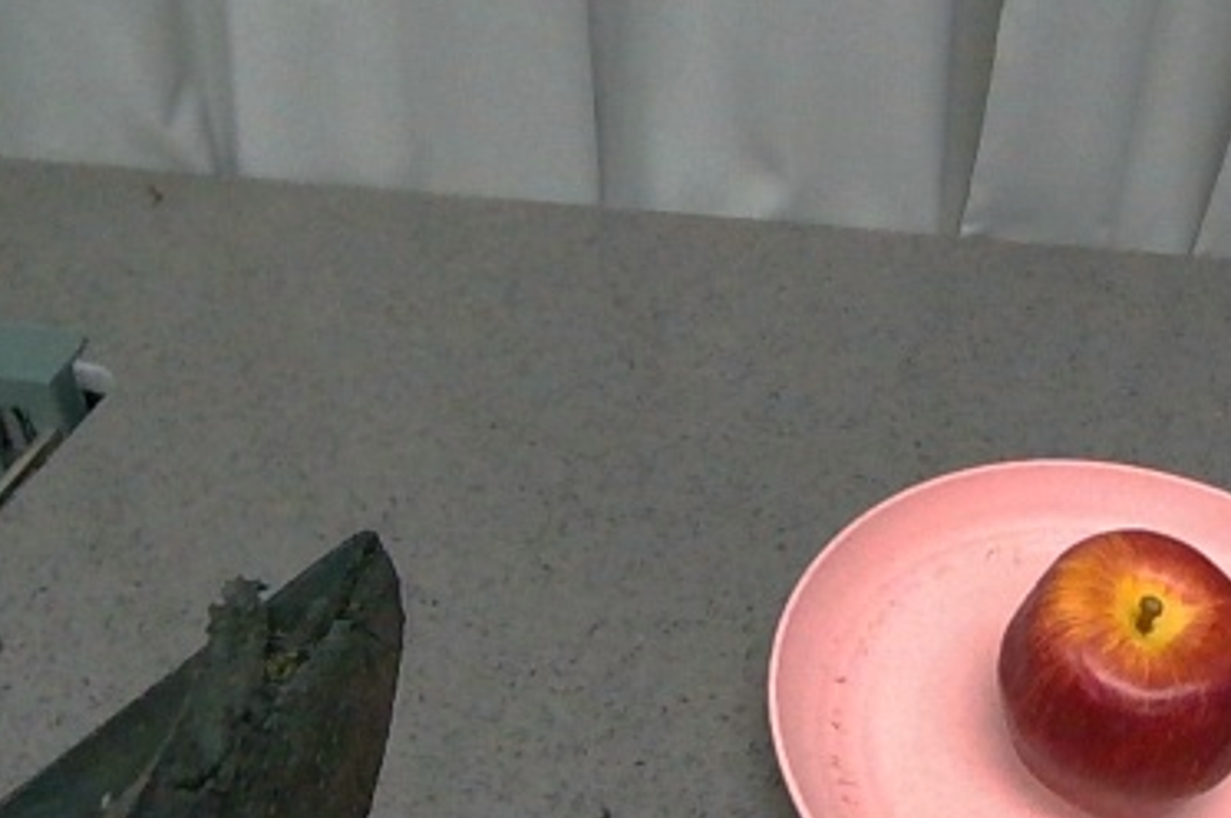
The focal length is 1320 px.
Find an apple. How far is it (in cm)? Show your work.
Pixel: (1133, 644)
Edges: (1056, 793), (1210, 562)
Size in the image = sqrt((1210 - 1056)**2 + (793 - 562)**2) = 278 px
Physical size ~ 8.3 cm
Distance = focal length * physical size / size in the image = 1320 * 8.3 / 278 = 39.4 cm
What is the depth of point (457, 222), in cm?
71.7
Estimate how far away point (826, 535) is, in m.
0.52
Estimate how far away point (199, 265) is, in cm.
66.9
